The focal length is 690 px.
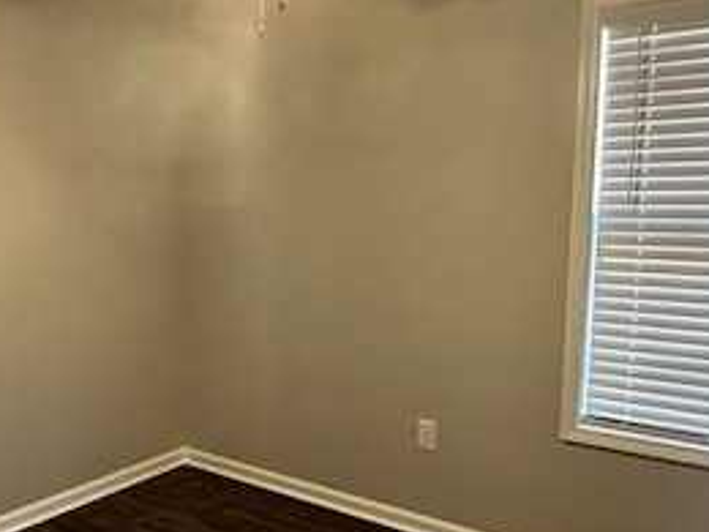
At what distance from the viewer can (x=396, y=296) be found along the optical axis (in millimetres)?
2853

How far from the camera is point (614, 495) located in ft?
8.13

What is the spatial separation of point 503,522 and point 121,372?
179cm

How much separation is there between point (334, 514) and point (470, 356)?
3.16ft

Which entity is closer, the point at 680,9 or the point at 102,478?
the point at 680,9

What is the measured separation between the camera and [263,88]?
3088 millimetres

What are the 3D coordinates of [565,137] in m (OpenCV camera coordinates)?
(0.69, -0.43, 2.50)

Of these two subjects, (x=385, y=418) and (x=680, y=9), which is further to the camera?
(x=385, y=418)

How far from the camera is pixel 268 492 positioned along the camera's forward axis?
10.5 ft

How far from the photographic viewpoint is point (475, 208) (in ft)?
8.74

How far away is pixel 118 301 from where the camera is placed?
122 inches

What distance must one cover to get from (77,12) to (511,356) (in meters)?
2.25

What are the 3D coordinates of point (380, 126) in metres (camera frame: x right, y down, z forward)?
(0.07, -0.55, 2.83)

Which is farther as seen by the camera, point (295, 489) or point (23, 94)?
point (295, 489)

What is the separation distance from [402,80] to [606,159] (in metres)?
0.81

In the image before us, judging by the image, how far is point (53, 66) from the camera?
2.76 metres

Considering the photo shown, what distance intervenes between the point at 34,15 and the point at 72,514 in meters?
2.10

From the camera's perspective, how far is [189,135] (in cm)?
331

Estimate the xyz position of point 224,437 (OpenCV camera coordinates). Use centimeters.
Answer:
(-68, 87, 338)

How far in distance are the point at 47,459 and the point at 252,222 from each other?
1395mm

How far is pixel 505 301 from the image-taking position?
2.64m
